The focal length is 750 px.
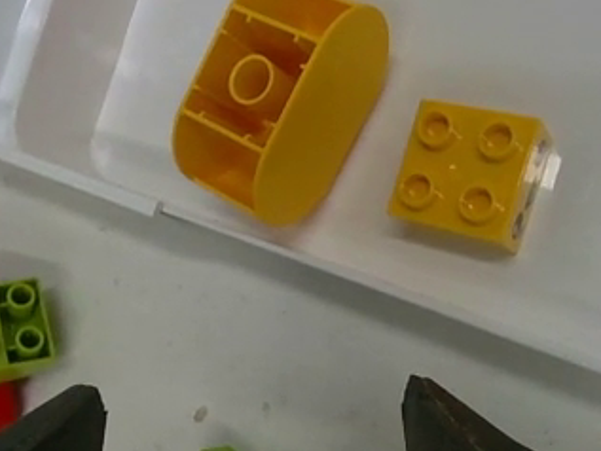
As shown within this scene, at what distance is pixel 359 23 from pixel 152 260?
0.111m

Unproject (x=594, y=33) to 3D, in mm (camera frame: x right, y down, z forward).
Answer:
(76, -49, 201)

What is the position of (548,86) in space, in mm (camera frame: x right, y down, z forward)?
(66, -36, 204)

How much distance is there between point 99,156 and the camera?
0.889 feet

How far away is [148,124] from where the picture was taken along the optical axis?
0.864 ft

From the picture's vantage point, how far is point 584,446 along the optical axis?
0.185 metres

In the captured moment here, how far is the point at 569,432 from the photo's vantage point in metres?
0.187

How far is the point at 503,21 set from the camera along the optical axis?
0.213 meters

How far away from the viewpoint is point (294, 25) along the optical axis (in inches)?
8.15

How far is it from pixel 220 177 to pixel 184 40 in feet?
0.226

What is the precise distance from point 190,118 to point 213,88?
10 mm

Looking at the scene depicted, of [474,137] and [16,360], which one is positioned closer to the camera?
[474,137]

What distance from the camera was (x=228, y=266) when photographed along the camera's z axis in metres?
0.243

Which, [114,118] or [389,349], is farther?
[114,118]

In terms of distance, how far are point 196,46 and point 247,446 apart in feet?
0.440

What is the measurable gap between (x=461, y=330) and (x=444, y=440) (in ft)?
0.309

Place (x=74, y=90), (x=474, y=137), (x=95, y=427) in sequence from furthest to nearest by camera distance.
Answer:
(x=74, y=90) → (x=474, y=137) → (x=95, y=427)

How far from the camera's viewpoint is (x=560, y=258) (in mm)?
195

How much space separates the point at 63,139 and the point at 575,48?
166 millimetres

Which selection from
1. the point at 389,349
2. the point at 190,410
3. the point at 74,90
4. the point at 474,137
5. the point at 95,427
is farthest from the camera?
the point at 74,90

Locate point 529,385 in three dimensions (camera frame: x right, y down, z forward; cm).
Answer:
(6.0, 4.2, 19.4)

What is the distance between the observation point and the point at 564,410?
0.189 m

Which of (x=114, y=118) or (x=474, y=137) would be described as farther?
(x=114, y=118)
